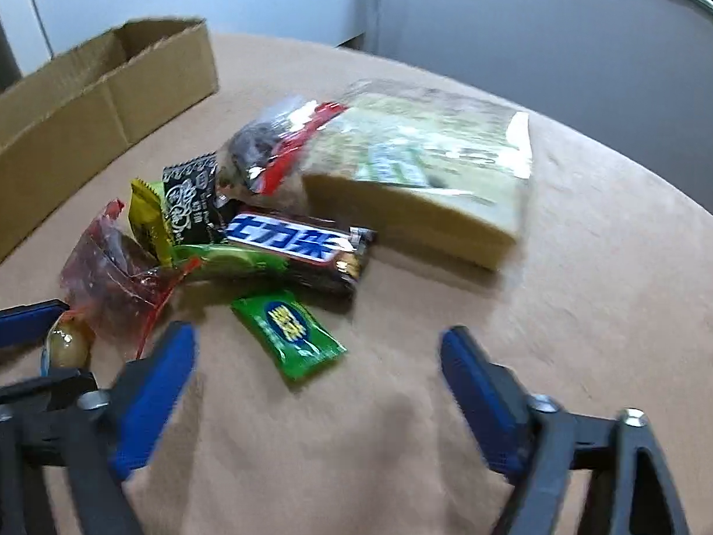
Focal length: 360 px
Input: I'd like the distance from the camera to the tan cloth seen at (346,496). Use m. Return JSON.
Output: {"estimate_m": 0.096}
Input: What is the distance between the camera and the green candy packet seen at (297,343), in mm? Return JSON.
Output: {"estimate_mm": 129}
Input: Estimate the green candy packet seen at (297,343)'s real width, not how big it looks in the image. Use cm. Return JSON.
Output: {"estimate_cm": 2.2}
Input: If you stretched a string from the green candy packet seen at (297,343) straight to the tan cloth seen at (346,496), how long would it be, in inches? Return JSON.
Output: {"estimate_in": 2.4}
